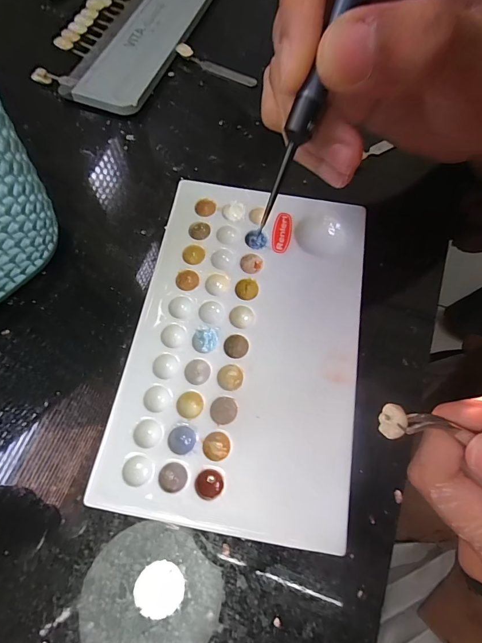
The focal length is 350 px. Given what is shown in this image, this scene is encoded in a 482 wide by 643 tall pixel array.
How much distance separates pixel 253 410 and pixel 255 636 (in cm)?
7.7

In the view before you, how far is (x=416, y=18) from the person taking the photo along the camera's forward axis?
93 mm

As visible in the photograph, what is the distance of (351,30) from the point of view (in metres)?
0.10

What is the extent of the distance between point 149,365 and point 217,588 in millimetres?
87

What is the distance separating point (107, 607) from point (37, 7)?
371 millimetres

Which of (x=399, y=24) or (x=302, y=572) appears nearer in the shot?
(x=399, y=24)

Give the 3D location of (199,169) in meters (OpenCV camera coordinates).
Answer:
(-0.023, -0.083, 0.206)

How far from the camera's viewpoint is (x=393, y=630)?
243 millimetres

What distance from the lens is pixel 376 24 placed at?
9.6 cm

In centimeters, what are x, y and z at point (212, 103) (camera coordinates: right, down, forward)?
(-1.7, -13.1, 23.0)

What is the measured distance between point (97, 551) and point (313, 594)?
0.262 ft

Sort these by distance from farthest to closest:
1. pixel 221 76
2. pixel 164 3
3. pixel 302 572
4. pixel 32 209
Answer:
pixel 164 3 → pixel 221 76 → pixel 32 209 → pixel 302 572

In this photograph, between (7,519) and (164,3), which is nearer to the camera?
(7,519)

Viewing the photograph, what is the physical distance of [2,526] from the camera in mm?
125

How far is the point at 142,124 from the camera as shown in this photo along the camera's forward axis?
22.0 cm

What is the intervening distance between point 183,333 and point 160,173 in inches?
4.08

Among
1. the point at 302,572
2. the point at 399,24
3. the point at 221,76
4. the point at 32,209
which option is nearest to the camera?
the point at 399,24

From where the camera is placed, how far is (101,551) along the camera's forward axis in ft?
0.39

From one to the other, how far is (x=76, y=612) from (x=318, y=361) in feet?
0.42

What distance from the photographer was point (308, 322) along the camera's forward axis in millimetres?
152

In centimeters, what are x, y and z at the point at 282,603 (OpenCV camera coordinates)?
(1.5, 10.0, 11.3)

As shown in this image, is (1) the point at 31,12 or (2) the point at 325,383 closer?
(2) the point at 325,383

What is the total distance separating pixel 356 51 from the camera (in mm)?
99
